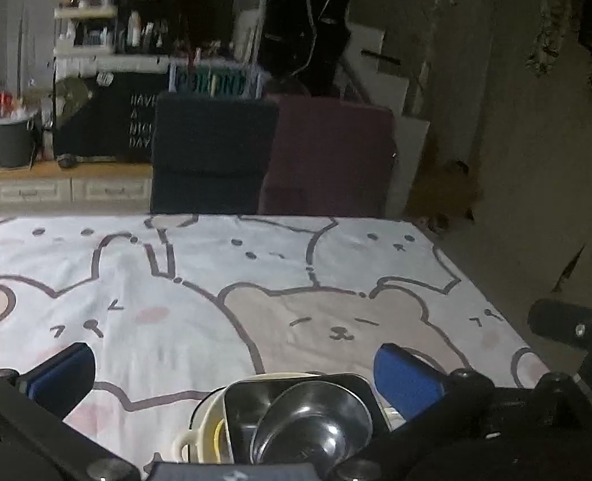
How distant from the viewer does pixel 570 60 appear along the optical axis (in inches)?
81.60

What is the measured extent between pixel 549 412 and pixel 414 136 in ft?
8.794

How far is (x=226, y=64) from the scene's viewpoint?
80.72 inches

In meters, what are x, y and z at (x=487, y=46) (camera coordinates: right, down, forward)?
(1.488, -1.435, 2.723)

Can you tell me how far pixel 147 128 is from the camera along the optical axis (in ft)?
6.859

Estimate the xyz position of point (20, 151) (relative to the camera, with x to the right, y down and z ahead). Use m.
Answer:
(-1.440, -0.490, 1.871)

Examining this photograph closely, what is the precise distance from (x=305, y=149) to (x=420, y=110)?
0.927 m

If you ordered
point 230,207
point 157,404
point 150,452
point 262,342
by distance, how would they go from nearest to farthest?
point 150,452 < point 157,404 < point 262,342 < point 230,207

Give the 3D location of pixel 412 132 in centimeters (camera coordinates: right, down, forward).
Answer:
(74.8, -67.5, 255.8)

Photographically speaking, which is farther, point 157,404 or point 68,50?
point 68,50

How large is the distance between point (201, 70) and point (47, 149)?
3.161 ft

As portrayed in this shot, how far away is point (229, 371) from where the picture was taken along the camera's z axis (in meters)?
0.469

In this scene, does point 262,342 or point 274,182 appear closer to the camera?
point 262,342

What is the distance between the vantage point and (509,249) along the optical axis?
2780 mm

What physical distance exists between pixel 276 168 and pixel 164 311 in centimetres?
163.4

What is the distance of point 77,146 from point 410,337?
206.4 centimetres

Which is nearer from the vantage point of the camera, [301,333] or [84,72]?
[301,333]

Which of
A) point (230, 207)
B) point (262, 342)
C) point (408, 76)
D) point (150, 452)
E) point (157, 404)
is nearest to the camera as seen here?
point (150, 452)

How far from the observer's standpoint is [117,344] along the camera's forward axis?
0.461m

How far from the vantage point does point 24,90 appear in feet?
6.476

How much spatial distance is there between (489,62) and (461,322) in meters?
2.895

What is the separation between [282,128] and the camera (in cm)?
201.6

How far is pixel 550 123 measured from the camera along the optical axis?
2.339 metres
